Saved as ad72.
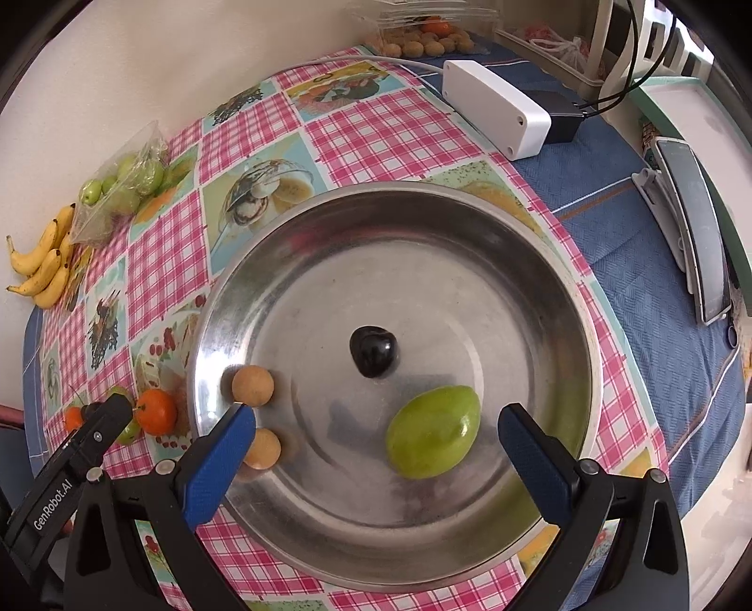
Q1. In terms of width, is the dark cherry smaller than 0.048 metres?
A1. Yes

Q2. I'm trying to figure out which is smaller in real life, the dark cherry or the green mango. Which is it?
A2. dark cherry

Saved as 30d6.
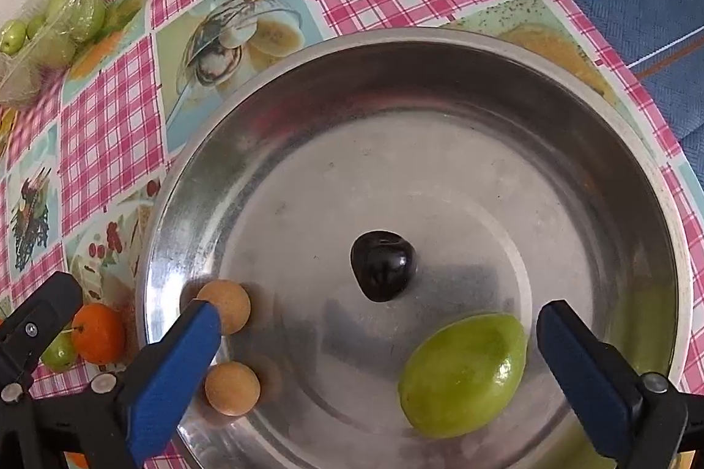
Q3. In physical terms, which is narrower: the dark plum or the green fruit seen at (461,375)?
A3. dark plum

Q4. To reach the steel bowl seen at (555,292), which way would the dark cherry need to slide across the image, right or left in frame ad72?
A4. right

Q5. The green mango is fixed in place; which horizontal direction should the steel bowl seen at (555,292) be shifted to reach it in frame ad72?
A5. left

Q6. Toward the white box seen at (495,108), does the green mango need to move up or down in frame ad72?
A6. up

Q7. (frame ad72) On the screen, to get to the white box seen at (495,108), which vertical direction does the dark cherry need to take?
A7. up

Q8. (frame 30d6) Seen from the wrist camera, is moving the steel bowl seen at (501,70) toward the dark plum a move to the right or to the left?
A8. left

